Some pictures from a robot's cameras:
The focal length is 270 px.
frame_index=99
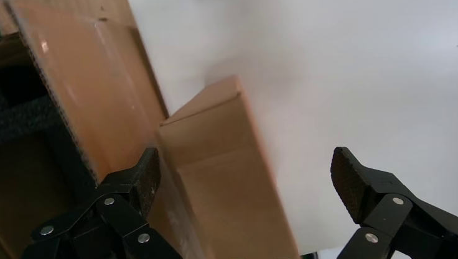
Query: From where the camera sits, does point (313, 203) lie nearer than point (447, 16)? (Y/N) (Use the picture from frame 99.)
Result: N
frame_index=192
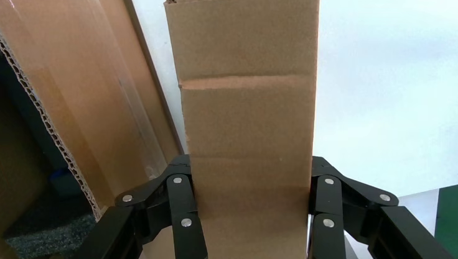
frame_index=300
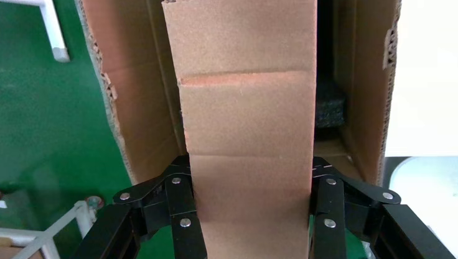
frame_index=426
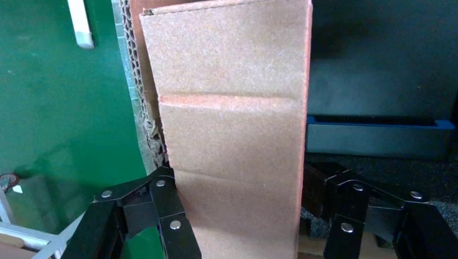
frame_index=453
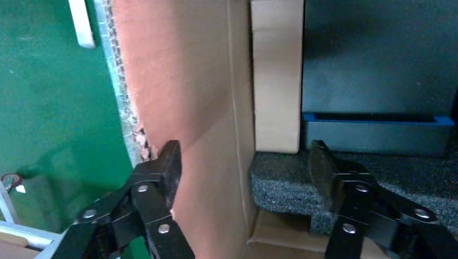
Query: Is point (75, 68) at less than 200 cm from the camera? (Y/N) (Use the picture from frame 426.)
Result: Y
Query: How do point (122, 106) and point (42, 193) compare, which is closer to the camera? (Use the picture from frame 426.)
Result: point (122, 106)
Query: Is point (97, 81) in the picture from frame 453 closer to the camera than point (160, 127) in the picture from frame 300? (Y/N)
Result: N
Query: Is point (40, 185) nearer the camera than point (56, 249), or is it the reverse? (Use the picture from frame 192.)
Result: point (56, 249)
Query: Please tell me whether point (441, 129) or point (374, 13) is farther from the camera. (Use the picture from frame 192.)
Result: point (441, 129)
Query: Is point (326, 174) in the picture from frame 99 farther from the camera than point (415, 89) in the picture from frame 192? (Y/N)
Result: Y
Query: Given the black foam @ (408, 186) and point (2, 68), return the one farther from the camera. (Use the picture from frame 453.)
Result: point (2, 68)
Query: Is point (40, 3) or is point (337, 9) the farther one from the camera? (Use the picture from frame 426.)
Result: point (40, 3)
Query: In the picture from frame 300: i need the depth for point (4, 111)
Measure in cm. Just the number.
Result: 136.9
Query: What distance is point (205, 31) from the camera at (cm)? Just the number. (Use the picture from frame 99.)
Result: 35.0
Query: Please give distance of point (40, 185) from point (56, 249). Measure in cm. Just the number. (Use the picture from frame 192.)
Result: 12.3
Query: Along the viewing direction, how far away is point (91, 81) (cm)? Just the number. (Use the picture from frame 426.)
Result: 111.2
